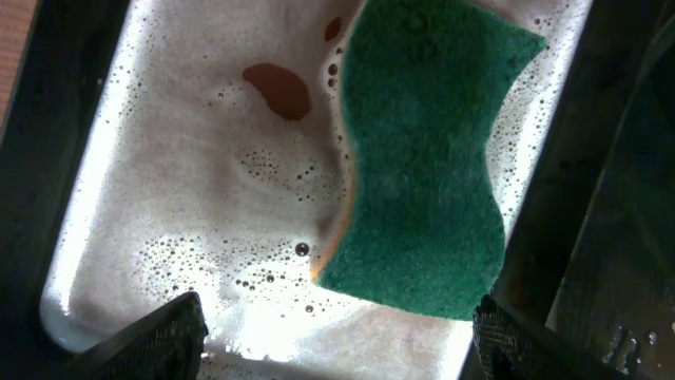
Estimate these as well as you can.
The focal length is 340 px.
Seen from the camera, the green sponge lies at a depth of 5 inches.
Along its longest axis, the brown-red stain at (275, 80) measures 1 inch.
